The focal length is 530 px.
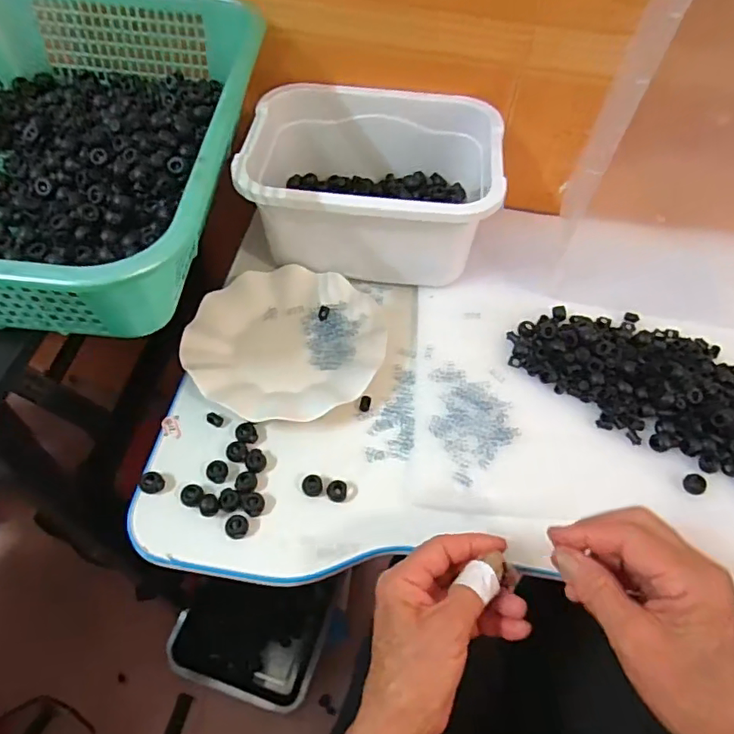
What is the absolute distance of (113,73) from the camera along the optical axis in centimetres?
55.0

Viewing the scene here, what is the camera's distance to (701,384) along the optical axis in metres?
0.50

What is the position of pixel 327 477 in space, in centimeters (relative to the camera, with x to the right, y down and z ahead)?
(-3.4, 9.3, 44.6)

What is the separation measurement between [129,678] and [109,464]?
0.54 m

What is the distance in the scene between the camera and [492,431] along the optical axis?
0.47 meters

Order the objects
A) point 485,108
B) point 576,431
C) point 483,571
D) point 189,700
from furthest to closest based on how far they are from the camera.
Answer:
1. point 189,700
2. point 485,108
3. point 576,431
4. point 483,571

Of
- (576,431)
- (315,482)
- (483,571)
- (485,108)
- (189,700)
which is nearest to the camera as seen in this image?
(483,571)

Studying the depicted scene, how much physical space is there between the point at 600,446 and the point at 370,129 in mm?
413

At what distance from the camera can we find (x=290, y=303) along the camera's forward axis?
0.55m

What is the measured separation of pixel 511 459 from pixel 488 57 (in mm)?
424

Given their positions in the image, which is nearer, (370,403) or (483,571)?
(483,571)

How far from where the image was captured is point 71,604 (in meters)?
1.22

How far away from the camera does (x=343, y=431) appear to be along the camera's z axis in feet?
1.55

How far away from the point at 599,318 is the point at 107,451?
0.56m

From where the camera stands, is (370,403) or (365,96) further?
(365,96)

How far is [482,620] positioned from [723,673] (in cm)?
14.0

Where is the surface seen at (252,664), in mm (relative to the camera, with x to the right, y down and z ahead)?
(-198, 515, 910)

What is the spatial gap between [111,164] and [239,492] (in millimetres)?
297

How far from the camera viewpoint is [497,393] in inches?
19.42

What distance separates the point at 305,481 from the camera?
1.430 ft

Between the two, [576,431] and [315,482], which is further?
[576,431]

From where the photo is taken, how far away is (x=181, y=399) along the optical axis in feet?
1.57

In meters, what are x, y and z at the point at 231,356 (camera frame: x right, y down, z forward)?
(-0.129, -0.010, 0.500)
